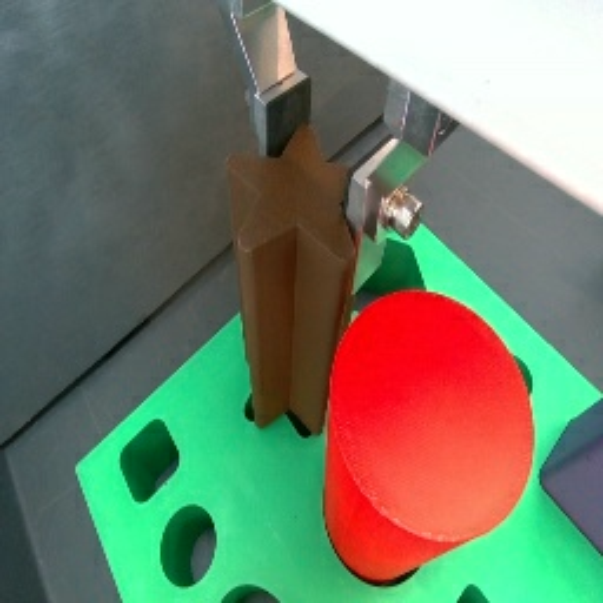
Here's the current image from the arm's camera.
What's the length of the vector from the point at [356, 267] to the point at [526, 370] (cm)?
13.3 cm
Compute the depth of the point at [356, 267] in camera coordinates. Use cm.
13.0 cm
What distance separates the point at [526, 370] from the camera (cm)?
20.2 cm
